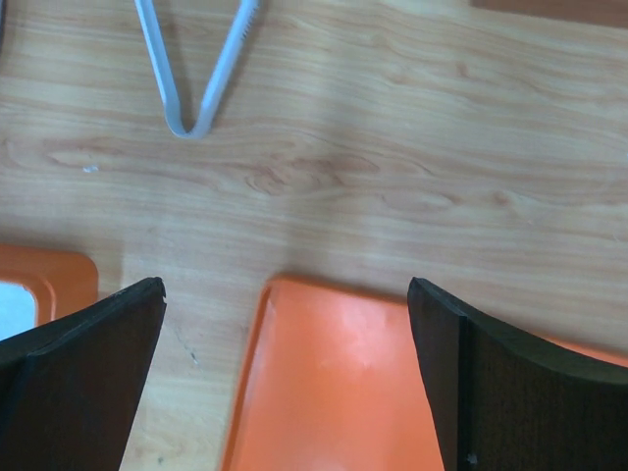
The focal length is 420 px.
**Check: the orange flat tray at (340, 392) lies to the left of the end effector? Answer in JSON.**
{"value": false}

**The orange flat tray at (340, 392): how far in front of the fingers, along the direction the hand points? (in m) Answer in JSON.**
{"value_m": 0.021}

